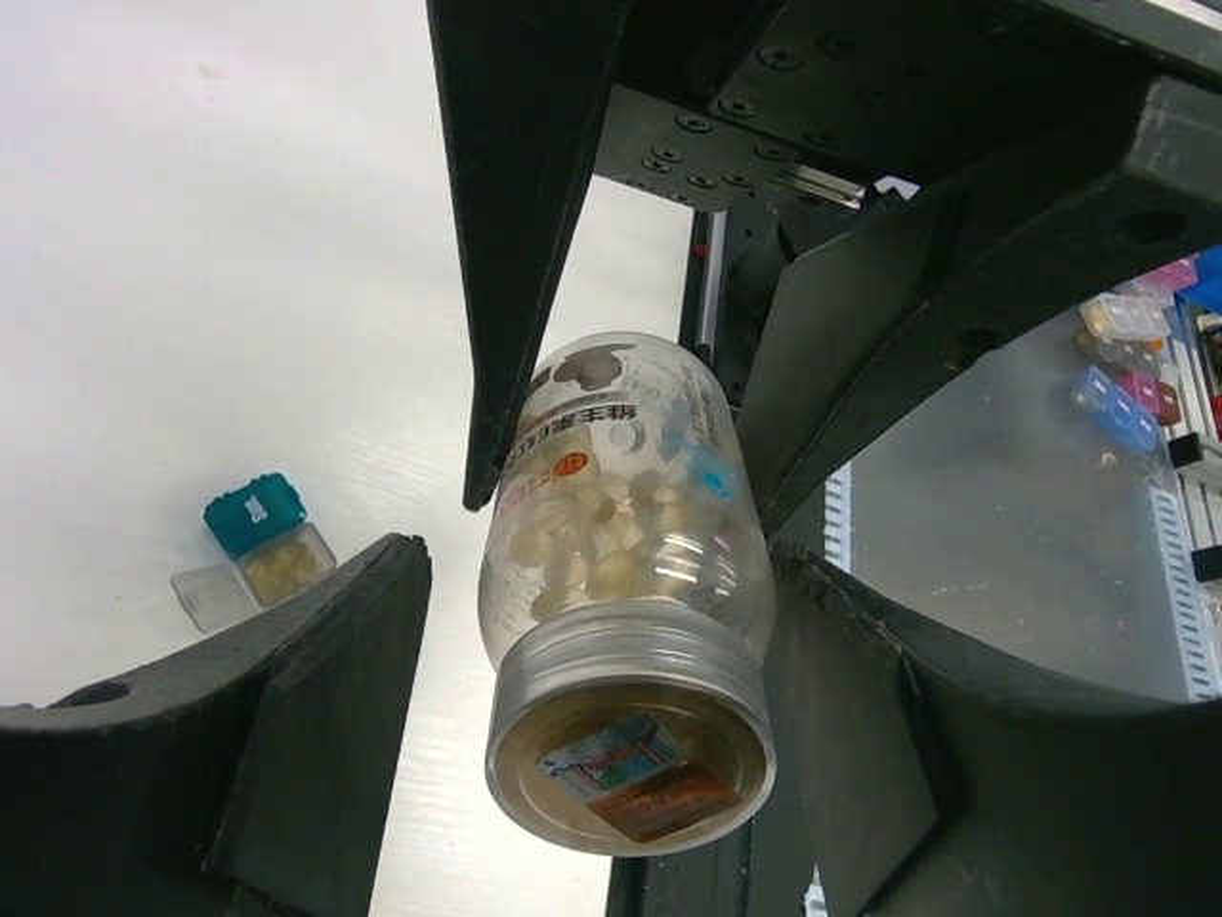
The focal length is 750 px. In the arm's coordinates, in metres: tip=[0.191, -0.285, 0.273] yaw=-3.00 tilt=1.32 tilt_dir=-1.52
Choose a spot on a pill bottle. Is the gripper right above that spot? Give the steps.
Pill bottle: at (625, 574)
Where the gripper would land: (595, 554)
Error right in the image ~ -0.010 m, after correcting for the viewing angle (in raw pixels, the point is right of the landing spot)
Error up in the image ~ -0.015 m
Image right, in the arm's axes = (cos(yaw), sin(yaw)) = (cos(-3.00), sin(-3.00)) = (-0.990, -0.141)
Image up, in the arm's axes = (-sin(yaw), cos(yaw)) = (0.141, -0.990)
Move = error right * image right + error up * image up = -0.010 * (-0.990, -0.141) + (-0.015) * (0.141, -0.990) = (0.008, 0.016) m
Goal = tip + move = (0.191, -0.285) + (0.008, 0.016) = (0.199, -0.269) m
Distance to move = sqrt(0.008**2 + 0.016**2) = 0.018 m
Lined up (within 0.02 m)? 0.018 < 0.02, so yes
